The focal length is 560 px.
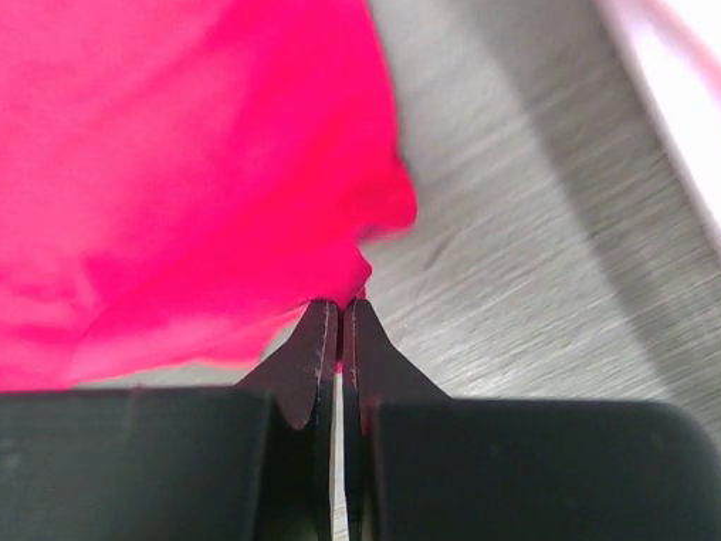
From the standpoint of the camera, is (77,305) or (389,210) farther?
(77,305)

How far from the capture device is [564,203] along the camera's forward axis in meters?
0.243

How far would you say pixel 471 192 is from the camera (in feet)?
0.828

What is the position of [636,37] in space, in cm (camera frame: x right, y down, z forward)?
(6.4, -5.4, 12.7)

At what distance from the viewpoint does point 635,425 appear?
0.113 ft

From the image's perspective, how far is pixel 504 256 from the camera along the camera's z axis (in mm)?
254

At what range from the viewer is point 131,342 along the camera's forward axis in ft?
0.939

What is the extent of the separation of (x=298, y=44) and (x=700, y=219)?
0.624ft

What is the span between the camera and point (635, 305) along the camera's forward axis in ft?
0.799

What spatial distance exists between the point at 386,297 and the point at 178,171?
4.79 inches

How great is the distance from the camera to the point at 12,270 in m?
0.296

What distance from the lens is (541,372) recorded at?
0.262 m

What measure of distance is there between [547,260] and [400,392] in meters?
0.183

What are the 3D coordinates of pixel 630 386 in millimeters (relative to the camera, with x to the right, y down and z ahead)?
(121, 52, 251)

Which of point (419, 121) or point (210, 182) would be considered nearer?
point (419, 121)

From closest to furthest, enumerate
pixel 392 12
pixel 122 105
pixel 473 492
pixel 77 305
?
pixel 473 492, pixel 392 12, pixel 122 105, pixel 77 305

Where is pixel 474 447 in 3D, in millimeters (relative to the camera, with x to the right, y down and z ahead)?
(7, 11, 33)

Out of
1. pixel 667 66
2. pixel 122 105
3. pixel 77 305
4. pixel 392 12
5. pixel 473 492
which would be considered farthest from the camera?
pixel 77 305

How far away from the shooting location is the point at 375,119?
0.837ft

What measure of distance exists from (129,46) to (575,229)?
22.6cm

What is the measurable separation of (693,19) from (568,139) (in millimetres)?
121

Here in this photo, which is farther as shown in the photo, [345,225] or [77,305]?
[77,305]

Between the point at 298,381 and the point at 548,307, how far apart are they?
0.190 metres
